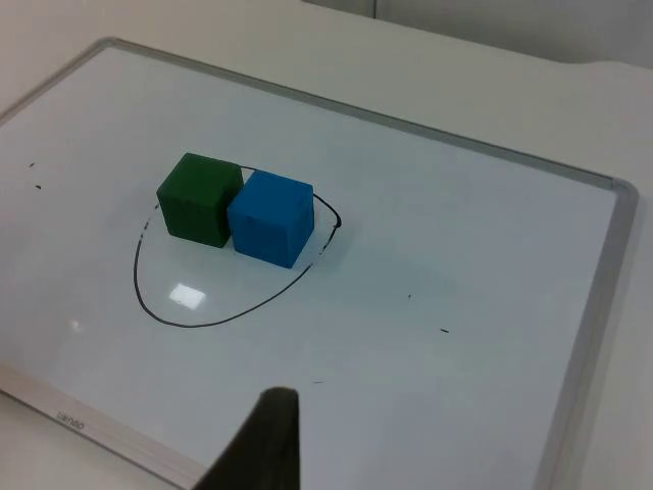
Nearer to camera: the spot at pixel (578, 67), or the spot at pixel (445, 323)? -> the spot at pixel (445, 323)
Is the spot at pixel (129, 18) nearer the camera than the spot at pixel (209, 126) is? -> no
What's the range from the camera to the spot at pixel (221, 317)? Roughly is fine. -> 46 cm
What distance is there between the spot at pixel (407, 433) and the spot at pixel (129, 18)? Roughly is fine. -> 61 cm
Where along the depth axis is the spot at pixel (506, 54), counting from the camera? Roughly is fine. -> 69 cm
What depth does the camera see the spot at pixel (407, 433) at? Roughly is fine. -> 40 cm
